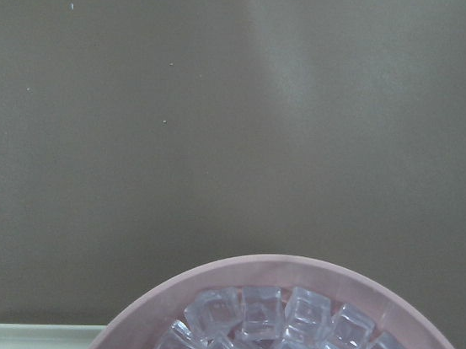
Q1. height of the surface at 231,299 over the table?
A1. Approx. 7 centimetres

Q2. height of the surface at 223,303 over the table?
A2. Approx. 7 centimetres

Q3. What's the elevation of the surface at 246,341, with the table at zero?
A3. Approx. 6 centimetres

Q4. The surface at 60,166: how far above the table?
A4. Approx. 0 centimetres

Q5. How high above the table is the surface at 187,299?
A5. Approx. 9 centimetres

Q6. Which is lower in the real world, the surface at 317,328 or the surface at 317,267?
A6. The surface at 317,328

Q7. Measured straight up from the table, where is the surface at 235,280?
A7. Approx. 9 centimetres

